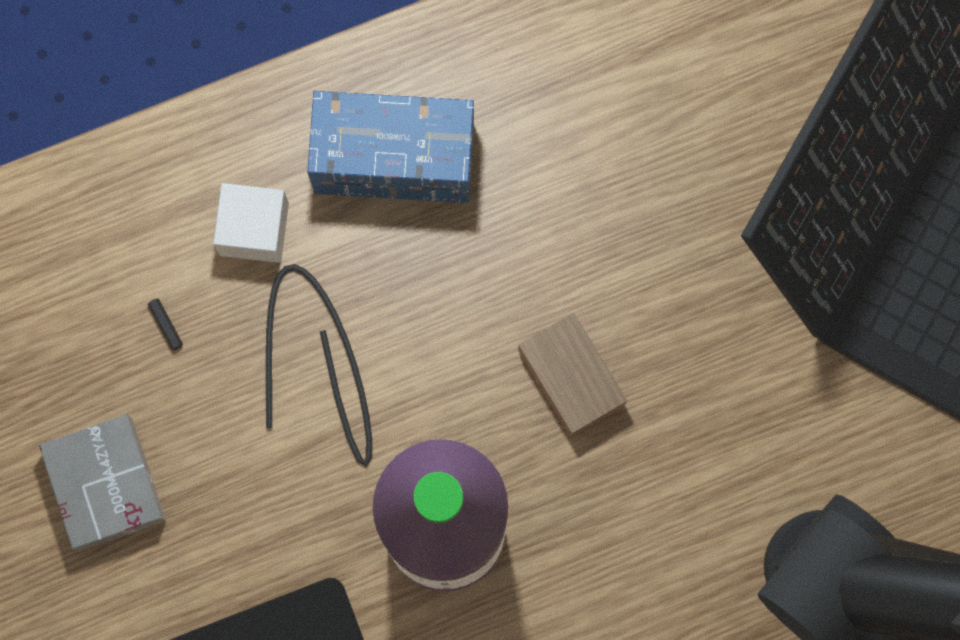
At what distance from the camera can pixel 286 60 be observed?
1757 mm

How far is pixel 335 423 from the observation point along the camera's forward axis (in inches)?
67.35

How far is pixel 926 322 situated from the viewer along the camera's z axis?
171.0cm

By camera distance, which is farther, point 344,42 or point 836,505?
point 344,42

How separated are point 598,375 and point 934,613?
1.499 ft

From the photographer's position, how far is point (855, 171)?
1.64 m

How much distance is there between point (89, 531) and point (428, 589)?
254 mm

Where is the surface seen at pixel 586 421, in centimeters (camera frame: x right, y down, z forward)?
(7.9, 7.5, 168.2)

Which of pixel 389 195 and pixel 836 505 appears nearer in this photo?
pixel 836 505

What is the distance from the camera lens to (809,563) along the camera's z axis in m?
1.33

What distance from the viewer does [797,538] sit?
5.451 ft

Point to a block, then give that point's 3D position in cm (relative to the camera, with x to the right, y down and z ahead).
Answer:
(572,374), at (6.9, 4.1, 168.8)

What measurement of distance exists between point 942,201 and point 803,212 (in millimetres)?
180

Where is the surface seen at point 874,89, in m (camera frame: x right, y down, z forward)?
(0.281, -0.164, 1.614)

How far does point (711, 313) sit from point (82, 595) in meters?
0.52

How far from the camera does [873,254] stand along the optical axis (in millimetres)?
1720

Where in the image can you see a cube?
(251, 222)

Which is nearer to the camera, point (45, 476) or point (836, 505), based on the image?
point (836, 505)

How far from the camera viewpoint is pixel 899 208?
1726 mm
